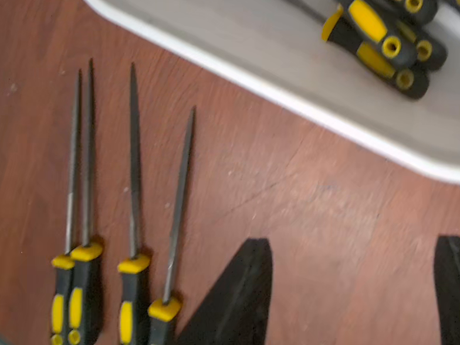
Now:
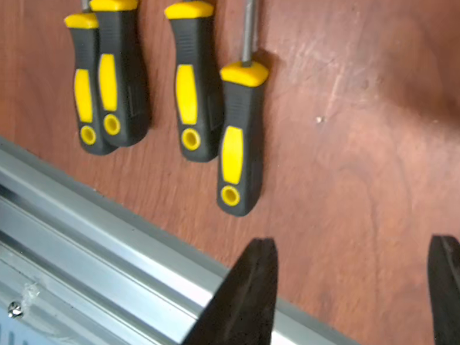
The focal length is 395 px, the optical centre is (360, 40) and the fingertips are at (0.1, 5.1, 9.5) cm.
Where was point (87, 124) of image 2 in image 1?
[57, 334]
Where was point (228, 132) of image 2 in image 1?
out of view
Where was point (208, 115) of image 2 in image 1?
[138, 336]
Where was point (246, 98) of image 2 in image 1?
[163, 327]
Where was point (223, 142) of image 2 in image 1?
out of view
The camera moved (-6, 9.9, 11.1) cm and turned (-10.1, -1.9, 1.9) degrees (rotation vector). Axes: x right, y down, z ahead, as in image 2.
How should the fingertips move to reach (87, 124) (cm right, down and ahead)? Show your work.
Match in image 1: (57, 334)
Lens distortion: small, but non-square pixels can throw off triangulation
Depth ≈ 17.2 cm
Right of the camera ≈ -11.9 cm
Down from the camera ≈ 3.4 cm
From the fingertips = (right, down, depth) − fingertips = (-11.9, 3.4, 17.2) − (0.1, 5.1, 9.5) = (-12.0, -1.7, 7.7) cm
Between the fingers? no
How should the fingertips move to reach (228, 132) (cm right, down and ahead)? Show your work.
Match in image 1: out of view, so can't triangulate
Depth ≈ 15.5 cm
Right of the camera ≈ -5.2 cm
Down from the camera ≈ 3.4 cm
From the fingertips = (right, down, depth) − fingertips = (-5.2, 3.4, 15.5) − (0.1, 5.1, 9.5) = (-5.3, -1.7, 6.0) cm
Between the fingers? no
